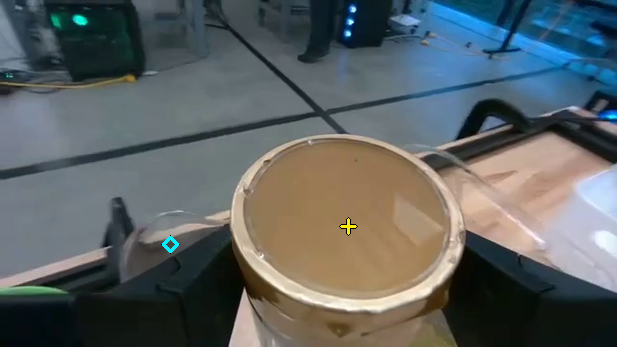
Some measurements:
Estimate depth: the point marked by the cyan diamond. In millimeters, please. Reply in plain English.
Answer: I'd say 276 mm.
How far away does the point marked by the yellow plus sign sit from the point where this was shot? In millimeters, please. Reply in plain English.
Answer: Close to 101 mm.
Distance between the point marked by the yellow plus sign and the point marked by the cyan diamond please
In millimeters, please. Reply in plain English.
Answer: Looks like 227 mm.
